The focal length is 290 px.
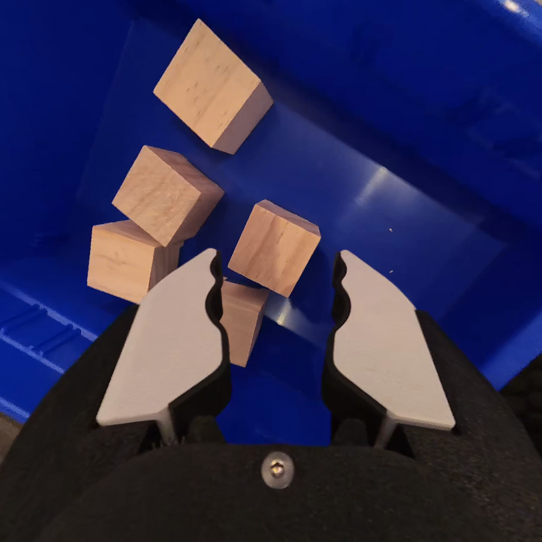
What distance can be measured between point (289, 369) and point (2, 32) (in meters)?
0.237

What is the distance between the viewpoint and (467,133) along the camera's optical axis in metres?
0.116

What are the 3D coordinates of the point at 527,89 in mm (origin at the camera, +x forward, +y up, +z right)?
(80, 53, 75)

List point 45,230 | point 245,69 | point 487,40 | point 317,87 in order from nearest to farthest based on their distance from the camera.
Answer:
point 487,40 < point 245,69 < point 317,87 < point 45,230

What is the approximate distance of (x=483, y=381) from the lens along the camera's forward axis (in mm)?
68

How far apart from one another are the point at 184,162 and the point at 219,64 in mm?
59

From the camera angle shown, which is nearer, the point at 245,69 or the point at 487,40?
the point at 487,40

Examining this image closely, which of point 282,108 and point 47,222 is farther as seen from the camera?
point 47,222

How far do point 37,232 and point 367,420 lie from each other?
0.742 feet

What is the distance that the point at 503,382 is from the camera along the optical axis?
14.2 centimetres

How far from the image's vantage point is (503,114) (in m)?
0.094

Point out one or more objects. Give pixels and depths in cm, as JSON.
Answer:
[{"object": "blue bin", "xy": [419, 84], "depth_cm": 10.5}]

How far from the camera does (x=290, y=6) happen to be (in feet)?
0.352

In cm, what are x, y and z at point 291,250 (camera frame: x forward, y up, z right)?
(15.1, 1.2, 1.1)

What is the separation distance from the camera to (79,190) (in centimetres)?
20.5

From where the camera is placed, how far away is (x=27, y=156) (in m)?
0.164

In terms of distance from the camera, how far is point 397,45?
94mm

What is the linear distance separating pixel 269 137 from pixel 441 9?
0.111m
